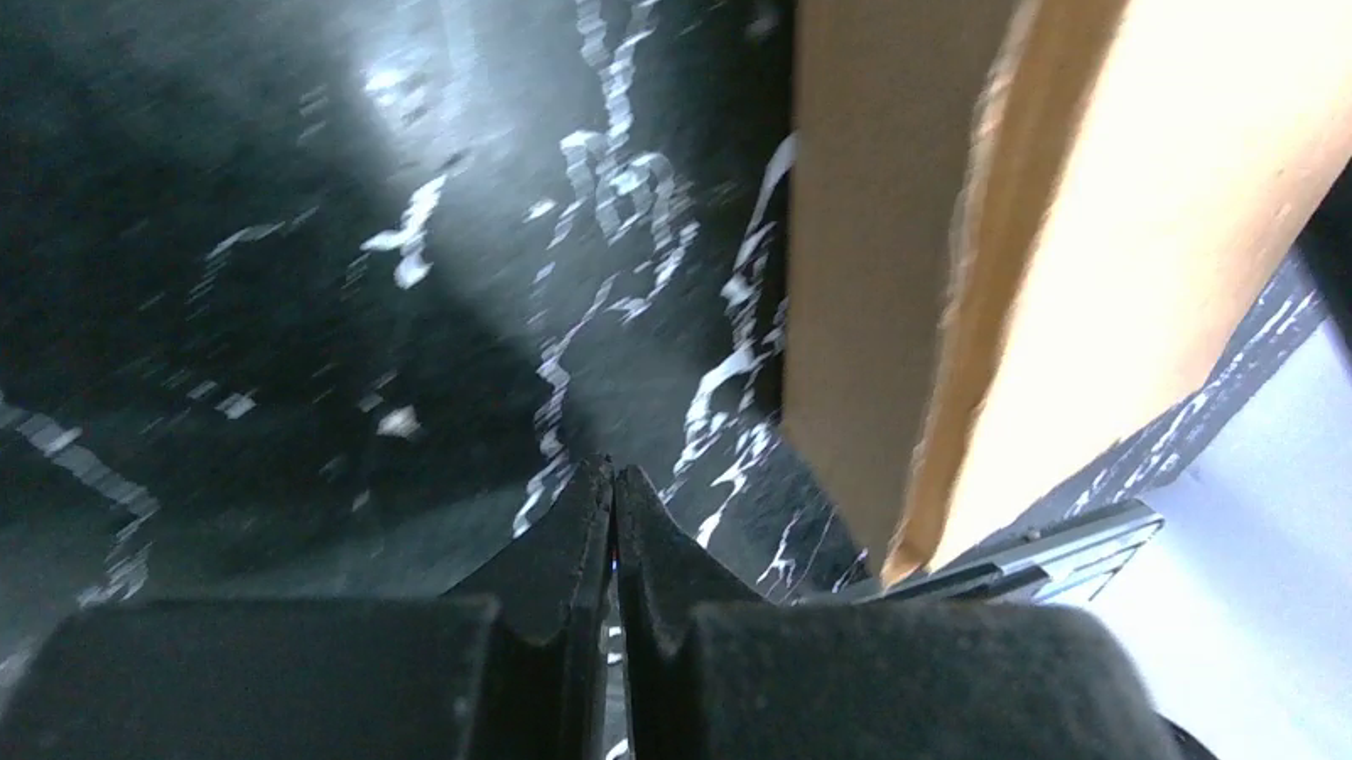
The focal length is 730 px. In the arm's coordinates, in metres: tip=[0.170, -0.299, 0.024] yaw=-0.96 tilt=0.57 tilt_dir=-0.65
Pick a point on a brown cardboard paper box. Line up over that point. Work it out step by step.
Brown cardboard paper box: at (1076, 137)
Spot straight below the gripper: (590, 451)
Gap right in the image ≈ 0.039 m
Gap up in the image ≈ 0.078 m
Image right, in the arm's axes = (cos(yaw), sin(yaw)) = (cos(-0.96), sin(-0.96)) = (0.574, -0.819)
Image up, in the arm's axes = (-sin(yaw), cos(yaw)) = (0.819, 0.574)
Move = gap right · image right + gap up · image up = 0.039 · (0.574, -0.819) + 0.078 · (0.819, 0.574) = (0.086, 0.013) m
Goal = tip + move = (0.170, -0.299) + (0.086, 0.013) = (0.256, -0.286) m
Length of the move = √(0.086² + 0.013²) = 0.087 m
Lined up already (within 0.02 m)? 0.087 ≥ 0.02, so no
